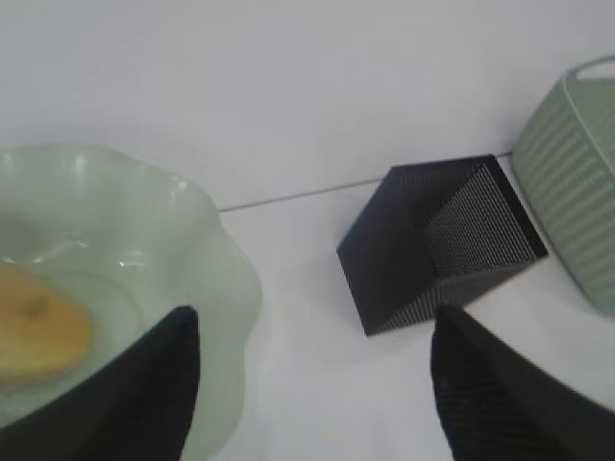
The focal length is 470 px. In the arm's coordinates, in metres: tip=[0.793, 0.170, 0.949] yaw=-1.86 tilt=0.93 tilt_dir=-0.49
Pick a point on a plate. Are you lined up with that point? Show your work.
Plate: at (125, 235)
Where the gripper would land if lowered straight down: (230, 426)
Offset right in the image ≈ -0.078 m
Offset up in the image ≈ 0.108 m
Image right, in the arm's axes = (cos(yaw), sin(yaw)) = (cos(-1.86), sin(-1.86)) = (-0.285, -0.958)
Image up, in the arm's axes = (-sin(yaw), cos(yaw)) = (0.958, -0.285)
Move = offset right × image right + offset up × image up = -0.078 × (-0.285, -0.958) + 0.108 × (0.958, -0.285) = (0.126, 0.044) m
Goal = tip + move = (0.793, 0.170) + (0.126, 0.044) = (0.919, 0.214) m
Length of the move = √(0.126² + 0.044²) = 0.133 m
Lined up (within 0.02 m)? 0.133 ≥ 0.02, so no
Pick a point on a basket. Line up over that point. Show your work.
Basket: at (564, 151)
Where the gripper would land if lowered straight down: (230, 426)
Offset right in the image ≈ 0.229 m
Offset up in the image ≈ 0.195 m
Image right, in the arm's axes = (cos(yaw), sin(yaw)) = (cos(-1.86), sin(-1.86)) = (-0.285, -0.958)
Image up, in the arm's axes = (-sin(yaw), cos(yaw)) = (0.958, -0.285)
Move = offset right × image right + offset up × image up = 0.229 × (-0.285, -0.958) + 0.195 × (0.958, -0.285) = (0.122, -0.275) m
Goal = tip + move = (0.793, 0.170) + (0.122, -0.275) = (0.915, -0.105) m
Length of the move = √(0.122² + (-0.275)²) = 0.301 m
Lined up before the move (within 0.02 m)? 0.301 ≥ 0.02, so no
